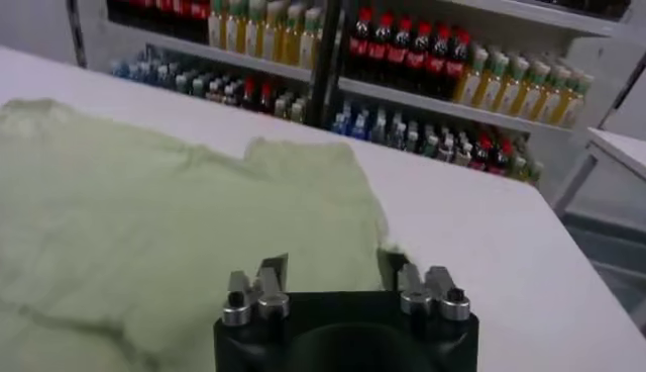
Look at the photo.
[request] If I'm looking through this camera, how far away is the point at 113,336 in meters? Answer in JSON.
[reply] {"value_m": 0.24}
[request] What is the depth value of the point at 89,188 in meters? Answer in JSON.
[reply] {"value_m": 0.36}
[request] Which of these two is further from the camera: the point at 359,285, the point at 494,61? Answer in JSON.
[reply] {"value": "point at 494,61"}
[request] Check whether the distance from the camera to the point at 494,82 is below 2 meters. Answer in JSON.
[reply] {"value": true}
[request] When you look at this picture and think about how far things are from the camera, which would you say is nearer, the point at 324,50 or the point at 440,18? Answer in JSON.
[reply] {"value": "point at 324,50"}
